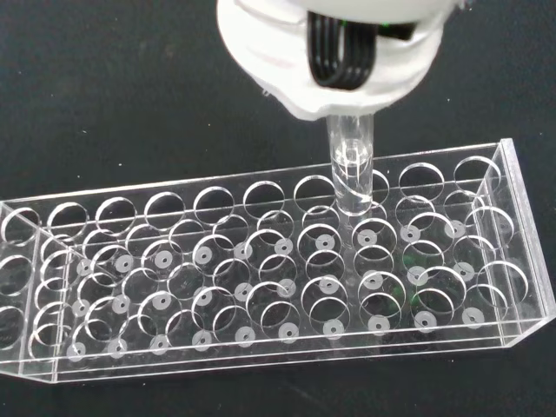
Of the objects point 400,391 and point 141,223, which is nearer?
point 400,391

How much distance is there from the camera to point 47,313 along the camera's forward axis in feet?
0.976

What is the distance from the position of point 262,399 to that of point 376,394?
0.058 meters

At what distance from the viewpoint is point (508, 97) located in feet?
1.081

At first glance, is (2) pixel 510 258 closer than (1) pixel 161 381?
Yes

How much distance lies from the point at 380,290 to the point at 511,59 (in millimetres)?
175

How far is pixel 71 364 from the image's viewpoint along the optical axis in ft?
0.970

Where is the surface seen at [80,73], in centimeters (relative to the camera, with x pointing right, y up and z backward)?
(-14.2, 9.7, -38.0)

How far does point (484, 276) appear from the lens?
0.283 meters

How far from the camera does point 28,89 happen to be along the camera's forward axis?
0.380 m

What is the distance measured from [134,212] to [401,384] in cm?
17.9

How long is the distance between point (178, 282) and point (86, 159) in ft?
0.366

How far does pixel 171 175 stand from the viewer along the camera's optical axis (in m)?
0.337

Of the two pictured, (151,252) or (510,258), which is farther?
(151,252)

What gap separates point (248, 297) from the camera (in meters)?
0.301

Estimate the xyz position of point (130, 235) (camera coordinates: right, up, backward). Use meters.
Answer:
(-0.090, -0.016, -0.319)

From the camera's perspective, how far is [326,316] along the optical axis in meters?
0.287
